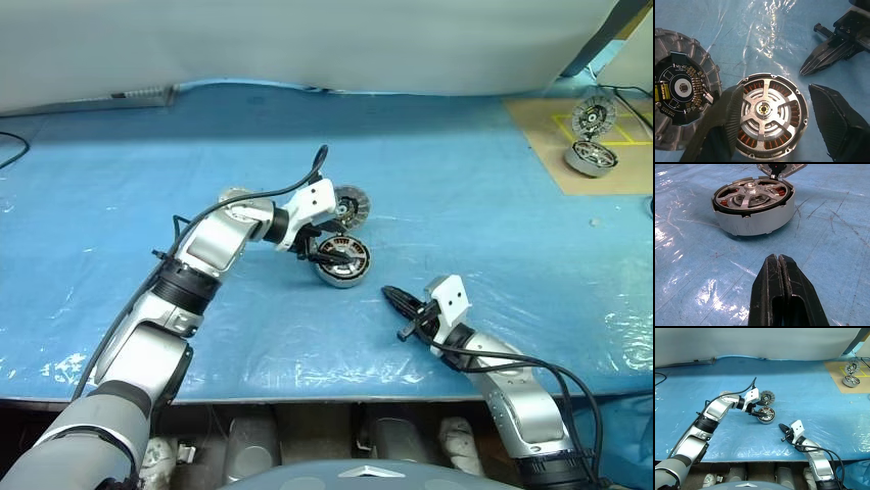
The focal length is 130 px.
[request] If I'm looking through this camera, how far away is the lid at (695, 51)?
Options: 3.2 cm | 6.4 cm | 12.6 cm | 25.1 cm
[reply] 12.6 cm
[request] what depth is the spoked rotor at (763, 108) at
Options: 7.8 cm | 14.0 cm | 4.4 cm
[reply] 14.0 cm
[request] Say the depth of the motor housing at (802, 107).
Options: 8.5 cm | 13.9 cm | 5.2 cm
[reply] 13.9 cm
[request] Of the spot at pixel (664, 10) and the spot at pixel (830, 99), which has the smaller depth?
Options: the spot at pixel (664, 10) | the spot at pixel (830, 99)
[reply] the spot at pixel (830, 99)
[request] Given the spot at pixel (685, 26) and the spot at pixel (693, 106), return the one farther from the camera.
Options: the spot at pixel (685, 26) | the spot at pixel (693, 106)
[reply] the spot at pixel (685, 26)
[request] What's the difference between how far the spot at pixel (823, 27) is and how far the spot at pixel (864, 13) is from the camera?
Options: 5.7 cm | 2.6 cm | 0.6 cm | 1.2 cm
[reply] 5.7 cm
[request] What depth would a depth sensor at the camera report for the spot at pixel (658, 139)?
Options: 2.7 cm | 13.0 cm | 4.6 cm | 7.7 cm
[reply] 7.7 cm
